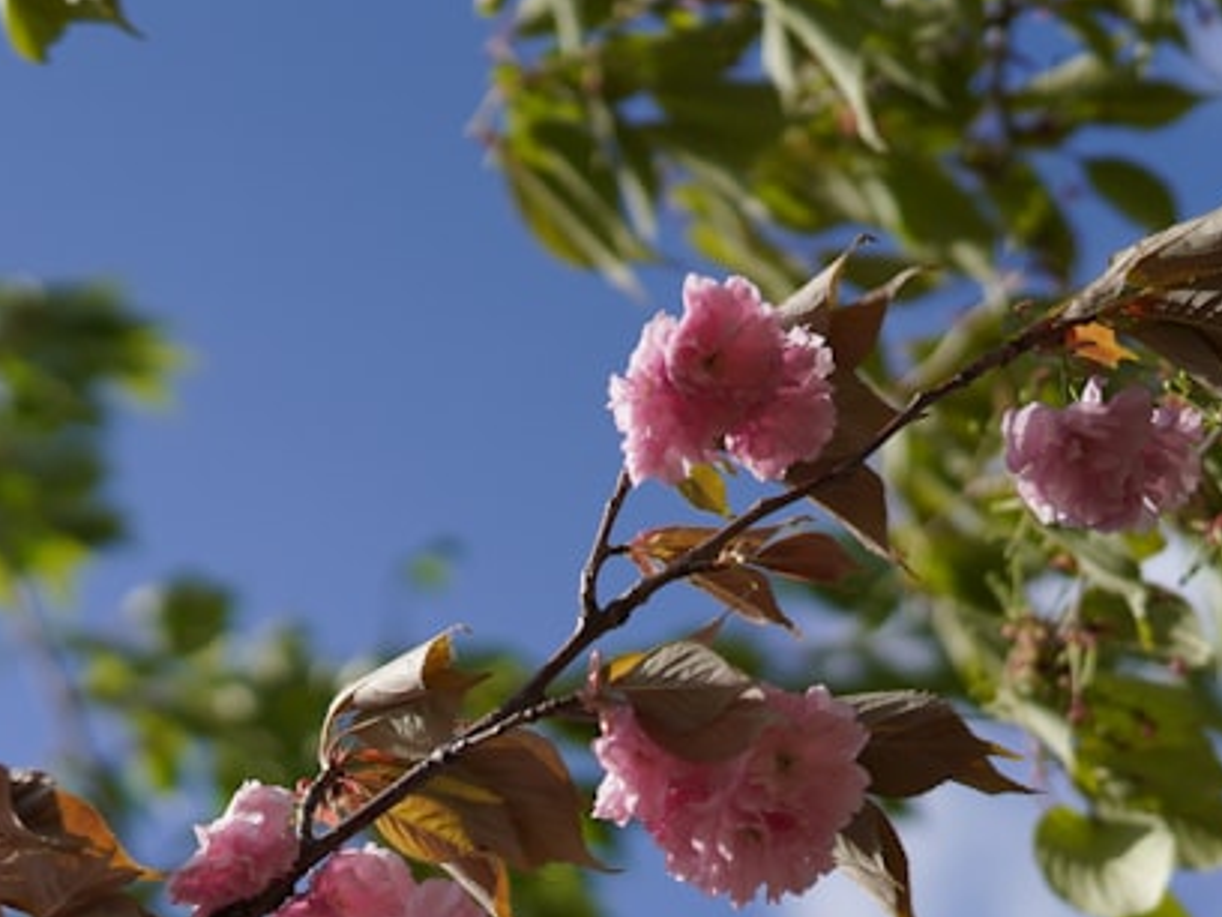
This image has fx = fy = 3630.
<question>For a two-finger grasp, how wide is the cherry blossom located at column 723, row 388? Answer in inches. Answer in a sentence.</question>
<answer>To fit around the cherry blossom located at column 723, row 388, the fingers should spread 1.9 inches.</answer>
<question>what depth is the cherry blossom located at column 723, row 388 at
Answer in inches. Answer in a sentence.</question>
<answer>The camera sees the cherry blossom located at column 723, row 388 at a depth of 33.5 inches.</answer>
